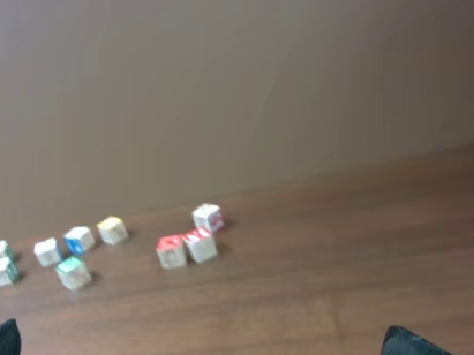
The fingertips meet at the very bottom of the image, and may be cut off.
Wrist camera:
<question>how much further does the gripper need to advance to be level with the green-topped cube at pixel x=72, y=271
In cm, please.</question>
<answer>33.0</answer>
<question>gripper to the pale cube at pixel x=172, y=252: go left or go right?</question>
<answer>left</answer>
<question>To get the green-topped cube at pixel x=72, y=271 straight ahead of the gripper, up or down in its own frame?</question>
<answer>down</answer>
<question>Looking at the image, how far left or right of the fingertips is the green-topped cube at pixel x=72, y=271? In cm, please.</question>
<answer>16.8 to the left</answer>
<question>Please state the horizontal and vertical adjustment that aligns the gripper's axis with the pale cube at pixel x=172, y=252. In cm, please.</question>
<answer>3.7 to the left; 17.5 down</answer>
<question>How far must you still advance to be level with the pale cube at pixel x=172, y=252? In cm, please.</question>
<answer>32.9</answer>
